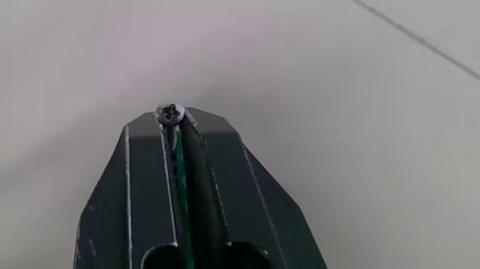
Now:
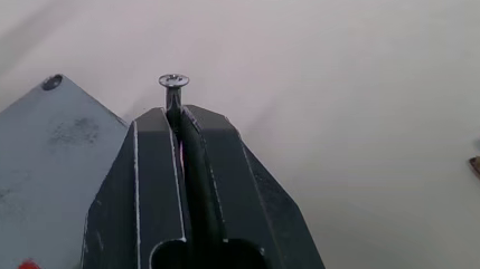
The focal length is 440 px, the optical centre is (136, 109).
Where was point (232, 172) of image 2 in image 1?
on the gripper
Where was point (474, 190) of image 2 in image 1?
hidden
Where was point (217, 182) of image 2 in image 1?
on the gripper
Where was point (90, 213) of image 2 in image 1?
on the gripper
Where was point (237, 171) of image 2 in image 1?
on the gripper
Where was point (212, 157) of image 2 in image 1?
on the gripper
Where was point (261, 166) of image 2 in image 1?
on the gripper
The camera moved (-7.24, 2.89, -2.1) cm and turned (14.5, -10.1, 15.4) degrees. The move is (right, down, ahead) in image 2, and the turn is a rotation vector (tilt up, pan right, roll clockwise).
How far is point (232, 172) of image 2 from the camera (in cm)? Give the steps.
Same point in image 1: it moves with the camera, so can't triangulate
Depth by eye ≈ 7.0 cm
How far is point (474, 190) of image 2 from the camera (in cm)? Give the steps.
Same point in image 1: hidden, so can't triangulate
Depth by eye ≈ 13.8 cm
